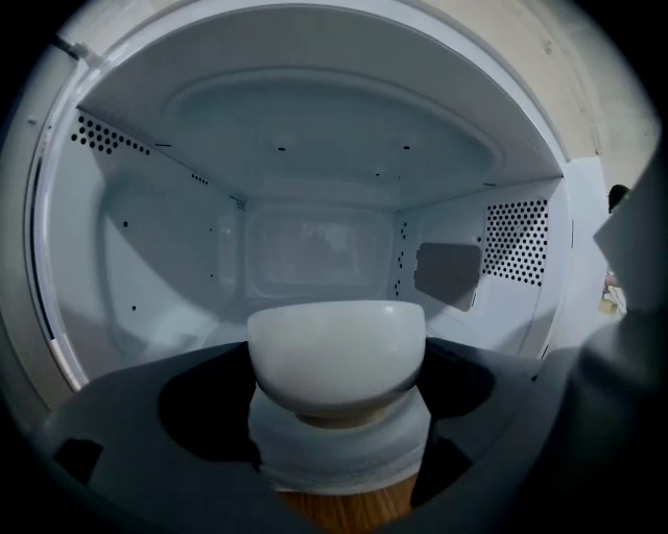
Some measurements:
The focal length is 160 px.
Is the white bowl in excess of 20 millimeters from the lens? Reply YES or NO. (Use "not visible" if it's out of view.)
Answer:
YES.
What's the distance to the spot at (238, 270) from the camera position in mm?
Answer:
249
